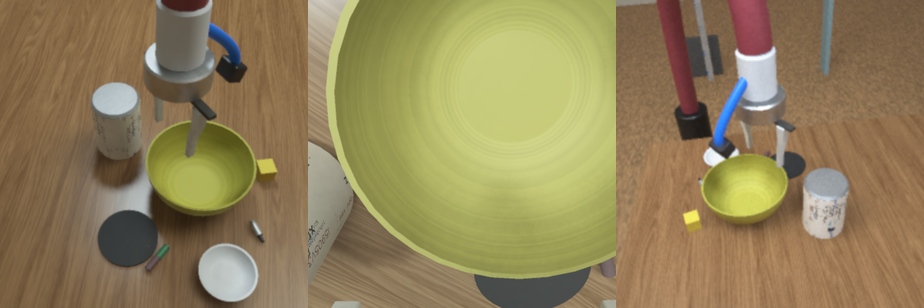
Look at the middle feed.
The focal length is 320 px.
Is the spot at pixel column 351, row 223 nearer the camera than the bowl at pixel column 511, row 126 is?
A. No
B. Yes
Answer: A.
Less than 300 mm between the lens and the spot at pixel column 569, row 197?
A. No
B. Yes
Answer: B.
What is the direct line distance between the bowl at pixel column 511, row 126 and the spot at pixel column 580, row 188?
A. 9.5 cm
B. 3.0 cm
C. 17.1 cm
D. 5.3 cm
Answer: D.
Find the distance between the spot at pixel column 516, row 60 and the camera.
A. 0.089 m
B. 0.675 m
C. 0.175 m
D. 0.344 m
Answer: C.
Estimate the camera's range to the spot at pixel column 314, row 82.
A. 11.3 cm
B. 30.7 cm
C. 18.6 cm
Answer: C.
